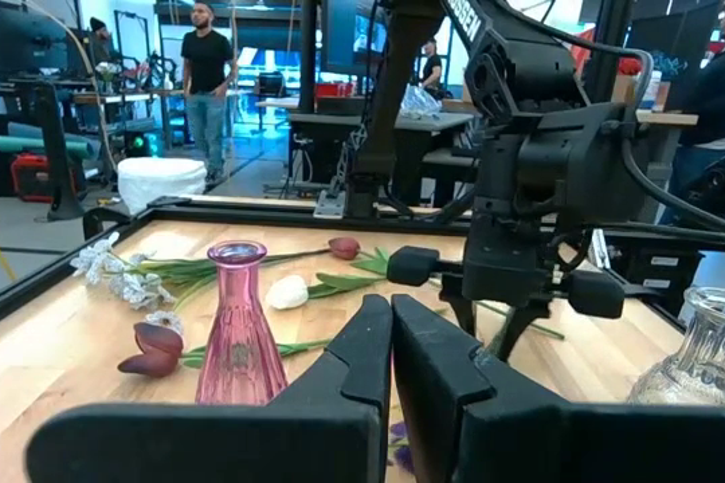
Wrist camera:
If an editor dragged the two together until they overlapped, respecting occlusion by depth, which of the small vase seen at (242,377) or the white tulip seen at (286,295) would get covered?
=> the white tulip
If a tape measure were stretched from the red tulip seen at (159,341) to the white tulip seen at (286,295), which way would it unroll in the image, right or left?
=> right
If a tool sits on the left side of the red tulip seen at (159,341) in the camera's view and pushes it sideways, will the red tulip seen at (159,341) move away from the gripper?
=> no
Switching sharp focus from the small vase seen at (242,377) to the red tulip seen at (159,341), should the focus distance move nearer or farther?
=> farther
